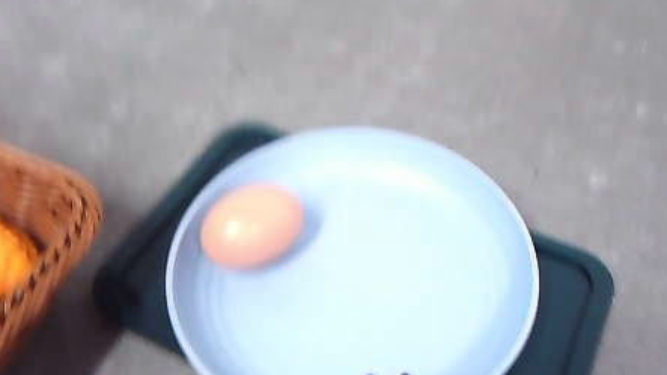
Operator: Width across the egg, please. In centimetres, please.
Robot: 5.4 centimetres
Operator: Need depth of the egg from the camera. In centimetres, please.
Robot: 36.6 centimetres
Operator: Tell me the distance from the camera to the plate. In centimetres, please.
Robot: 39.4 centimetres
